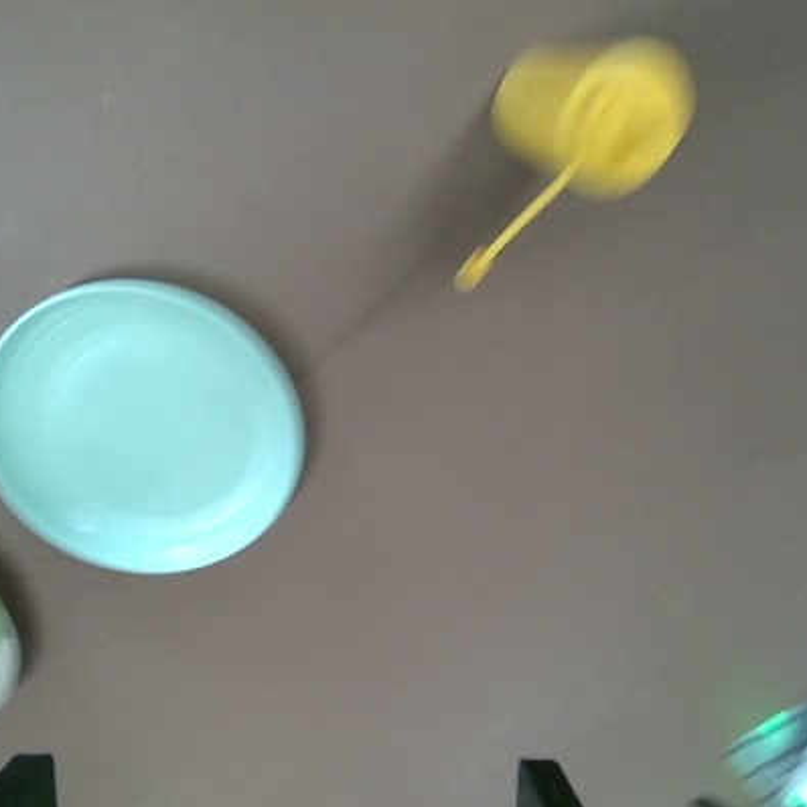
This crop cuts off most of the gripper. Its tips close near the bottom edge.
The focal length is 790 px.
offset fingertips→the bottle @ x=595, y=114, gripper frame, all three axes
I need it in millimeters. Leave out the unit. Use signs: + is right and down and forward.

(105, -185, 151)

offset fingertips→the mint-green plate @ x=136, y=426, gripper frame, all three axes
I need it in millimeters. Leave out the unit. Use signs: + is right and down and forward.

(-123, -60, 355)

